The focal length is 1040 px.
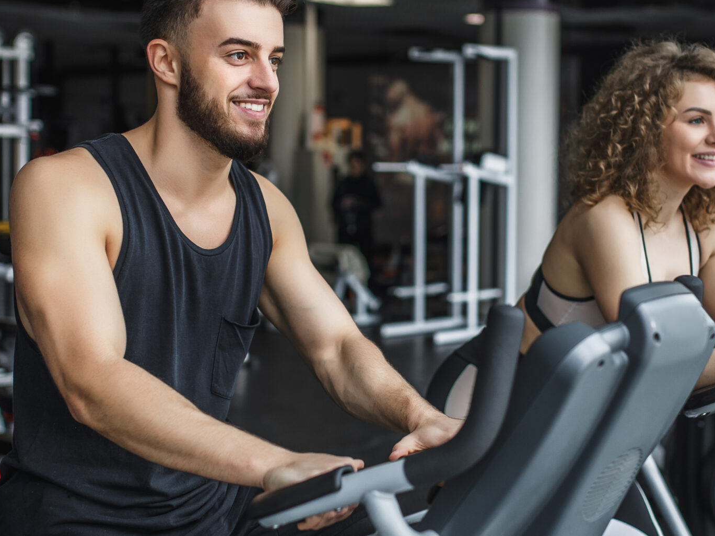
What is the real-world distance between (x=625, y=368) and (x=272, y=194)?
0.96 meters

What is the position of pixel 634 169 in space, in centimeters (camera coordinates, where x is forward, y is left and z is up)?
(197, -53, 19)

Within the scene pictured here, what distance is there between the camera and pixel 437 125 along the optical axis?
12583mm

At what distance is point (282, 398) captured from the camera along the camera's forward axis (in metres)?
5.75

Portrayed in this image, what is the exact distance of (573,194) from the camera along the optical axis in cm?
210

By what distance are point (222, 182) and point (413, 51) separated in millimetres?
5637

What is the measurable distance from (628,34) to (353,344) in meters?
9.31

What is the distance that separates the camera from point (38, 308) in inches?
53.3

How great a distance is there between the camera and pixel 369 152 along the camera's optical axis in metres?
12.8

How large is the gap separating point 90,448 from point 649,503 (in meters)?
1.26

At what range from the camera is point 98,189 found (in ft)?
4.75

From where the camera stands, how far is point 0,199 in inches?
386

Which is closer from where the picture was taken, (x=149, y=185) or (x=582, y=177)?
(x=149, y=185)

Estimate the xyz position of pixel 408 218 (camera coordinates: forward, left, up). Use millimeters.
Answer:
(13024, -647, 614)

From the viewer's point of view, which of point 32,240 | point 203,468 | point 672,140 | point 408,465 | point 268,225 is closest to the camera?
point 408,465

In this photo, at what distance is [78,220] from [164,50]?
297mm

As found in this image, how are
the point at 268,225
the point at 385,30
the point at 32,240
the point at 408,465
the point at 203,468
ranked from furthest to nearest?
the point at 385,30 → the point at 268,225 → the point at 32,240 → the point at 203,468 → the point at 408,465

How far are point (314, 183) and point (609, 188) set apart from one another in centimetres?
819

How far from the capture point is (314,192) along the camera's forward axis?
33.1 feet

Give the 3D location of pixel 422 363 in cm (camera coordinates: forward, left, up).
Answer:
(675, -42, -62)

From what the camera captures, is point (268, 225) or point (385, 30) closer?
point (268, 225)

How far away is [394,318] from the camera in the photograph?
886cm
